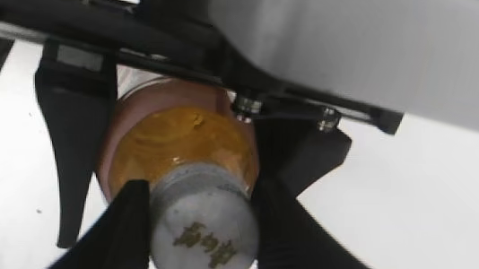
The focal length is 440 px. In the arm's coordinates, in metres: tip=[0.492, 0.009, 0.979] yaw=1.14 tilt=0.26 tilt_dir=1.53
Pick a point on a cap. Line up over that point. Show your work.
Cap: pixel (204, 235)
Where the gripper would land: (206, 216)
Error right in the image ≈ -0.004 m
Error up in the image ≈ 0.004 m
Image right, in the arm's axes = (cos(yaw), sin(yaw)) = (cos(1.14), sin(1.14)) = (0.418, 0.909)
Image up, in the arm's axes = (-sin(yaw), cos(yaw)) = (-0.909, 0.418)
Move = error right * image right + error up * image up = -0.004 * (0.418, 0.909) + 0.004 * (-0.909, 0.418) = (-0.005, -0.002) m
Goal = tip + move = (0.492, 0.009) + (-0.005, -0.002) = (0.487, 0.007) m
Length of the move = sqrt((-0.005)^2 + (-0.002)^2) = 0.005 m
Lined up before the move (within 0.02 m)? 0.005 < 0.02, so yes
